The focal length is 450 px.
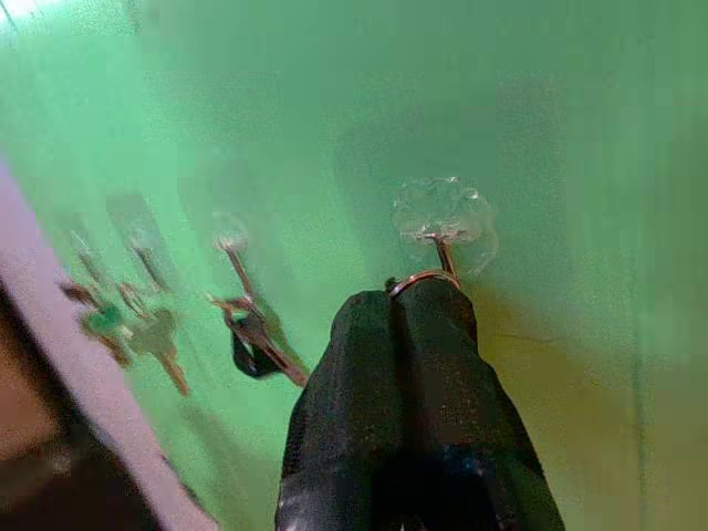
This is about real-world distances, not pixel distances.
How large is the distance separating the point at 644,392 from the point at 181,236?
0.544ft

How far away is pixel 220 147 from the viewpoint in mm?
139

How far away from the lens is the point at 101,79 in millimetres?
169

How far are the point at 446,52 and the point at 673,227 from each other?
48 millimetres

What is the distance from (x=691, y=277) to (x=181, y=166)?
0.490ft

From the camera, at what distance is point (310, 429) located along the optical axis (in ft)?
0.21

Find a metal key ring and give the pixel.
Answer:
(419, 277)

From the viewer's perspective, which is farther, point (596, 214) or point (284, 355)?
point (284, 355)

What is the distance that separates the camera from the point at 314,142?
0.11m

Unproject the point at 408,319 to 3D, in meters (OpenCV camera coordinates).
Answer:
(0.011, 0.012, 0.086)

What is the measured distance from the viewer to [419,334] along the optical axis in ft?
0.26

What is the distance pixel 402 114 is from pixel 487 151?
19mm

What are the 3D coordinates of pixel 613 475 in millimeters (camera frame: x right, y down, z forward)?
(58, 48, 100)

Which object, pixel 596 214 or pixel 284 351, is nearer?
pixel 596 214

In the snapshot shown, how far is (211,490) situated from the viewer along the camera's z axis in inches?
15.29

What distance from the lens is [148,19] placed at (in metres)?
0.13

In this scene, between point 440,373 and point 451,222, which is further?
point 451,222

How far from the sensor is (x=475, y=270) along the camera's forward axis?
9.8 centimetres
